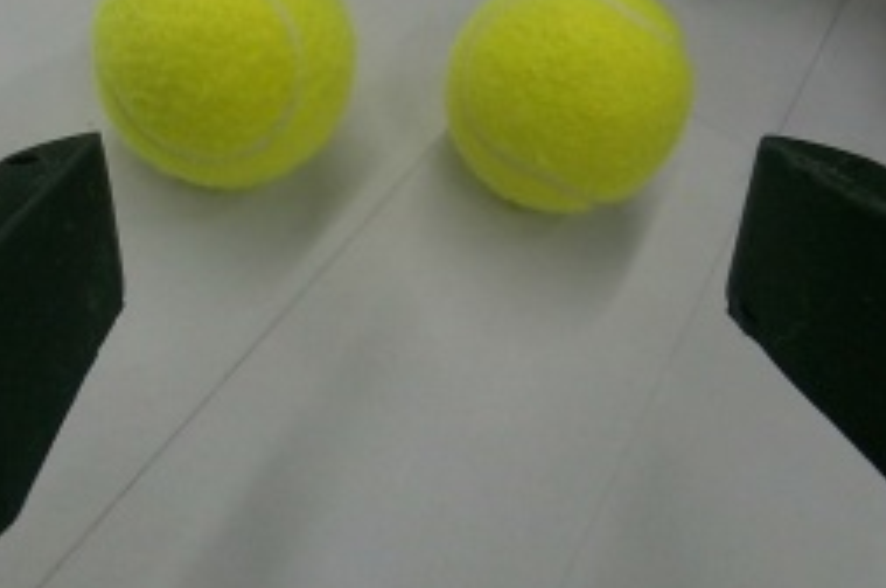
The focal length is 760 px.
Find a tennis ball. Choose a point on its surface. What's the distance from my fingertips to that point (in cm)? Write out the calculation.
Where the fingertips would meet: at (411, 208), depth: about 10.8 cm
Tennis ball: at (225, 43), depth: about 16.7 cm
Forward = object depth - fingertip depth = 16.7 - 10.8 = 5.9 cm
Right of the fingertips: about -3.8 cm
Down from the fingertips: about -3.9 cm
Straight-line distance = sqrt(forward^2 + right^2 + down^2) = sqrt(5.9^2 + (-3.8)^2 + (-3.9)^2) = 8.0 cm
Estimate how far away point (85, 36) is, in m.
0.23
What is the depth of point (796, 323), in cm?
8.9
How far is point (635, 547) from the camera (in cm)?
18.2
